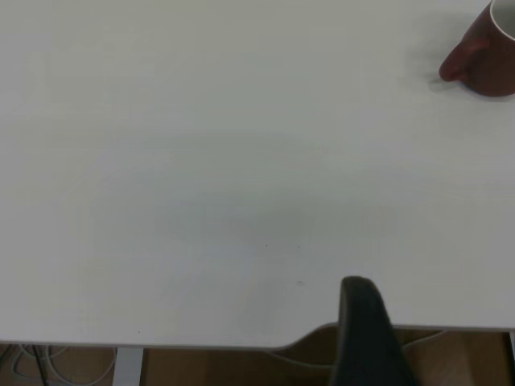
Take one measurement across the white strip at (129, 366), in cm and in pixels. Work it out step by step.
True size: about 6.1 cm
Edges: (115, 365), (141, 368)
Size in pixels = sqrt((141 - 115)^2 + (368 - 365)^2) = 26 px
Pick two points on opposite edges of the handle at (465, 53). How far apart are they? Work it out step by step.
True size: about 5.8 cm
Edges: (447, 81), (476, 39)
Size in pixels = sqrt((476 - 447)^2 + (81 - 39)^2) = 51 px
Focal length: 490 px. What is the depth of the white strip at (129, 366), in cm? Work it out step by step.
Depth = focal length * true size / size in pixels = 490 * 6.1 / 26 = 115.0 cm
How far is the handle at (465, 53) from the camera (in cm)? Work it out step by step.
Depth = focal length * true size / size in pixels = 490 * 5.8 / 51 = 55.7 cm
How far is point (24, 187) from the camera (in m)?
0.505
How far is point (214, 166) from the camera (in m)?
0.531
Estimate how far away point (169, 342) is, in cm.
44.8
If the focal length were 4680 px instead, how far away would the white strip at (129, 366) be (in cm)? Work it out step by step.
Depth = focal length * true size / size in pixels = 4680 * 6.1 / 26 = 1098.0 cm
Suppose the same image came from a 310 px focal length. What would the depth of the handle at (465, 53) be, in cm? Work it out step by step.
Depth = focal length * true size / size in pixels = 310 * 5.8 / 51 = 35.3 cm
